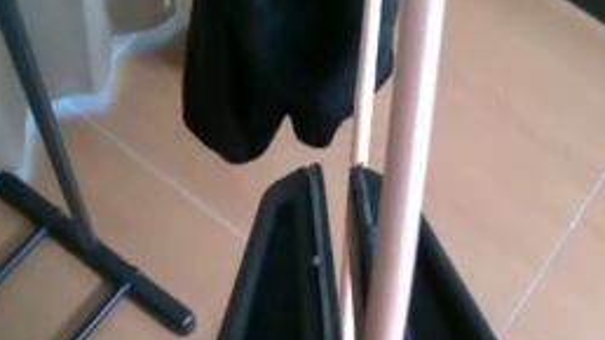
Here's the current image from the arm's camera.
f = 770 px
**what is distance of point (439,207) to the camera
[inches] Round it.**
The depth is 53 in.

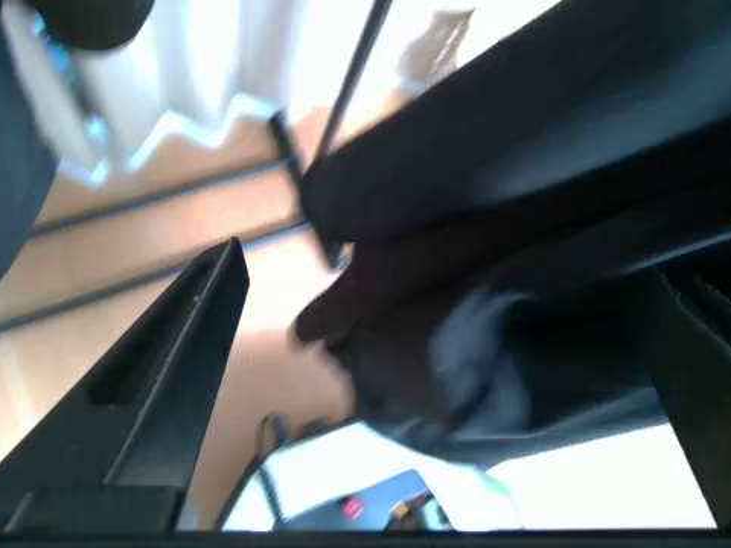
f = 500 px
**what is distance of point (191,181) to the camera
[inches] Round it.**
The depth is 45 in.

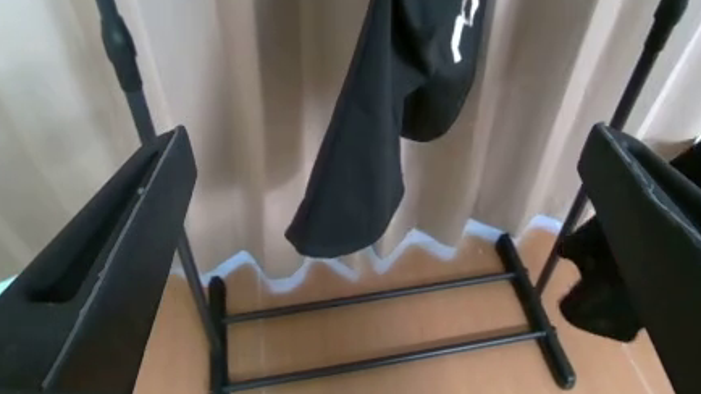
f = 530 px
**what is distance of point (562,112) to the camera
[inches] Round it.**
The depth is 44 in.

